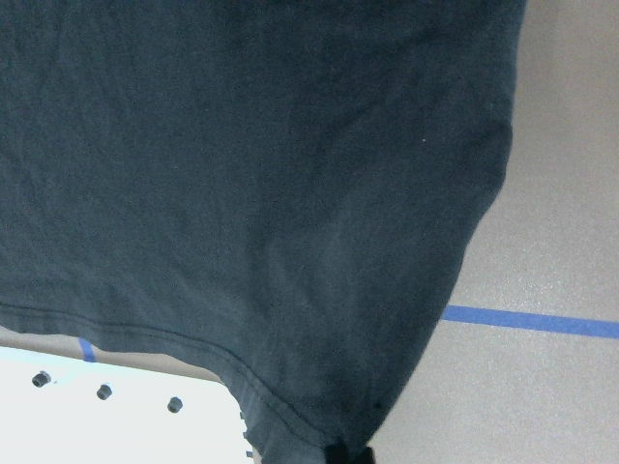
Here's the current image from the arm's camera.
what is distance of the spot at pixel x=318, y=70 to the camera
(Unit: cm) Roughly 21.2 centimetres.
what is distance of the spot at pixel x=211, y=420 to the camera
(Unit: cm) Roughly 31.6 centimetres.
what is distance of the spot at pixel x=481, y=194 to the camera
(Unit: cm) Roughly 21.3 centimetres.
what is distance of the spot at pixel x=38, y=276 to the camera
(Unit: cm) Roughly 31.9 centimetres.
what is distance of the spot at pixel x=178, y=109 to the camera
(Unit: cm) Roughly 23.9 centimetres.
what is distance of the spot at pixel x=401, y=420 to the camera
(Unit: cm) Roughly 29.1 centimetres.
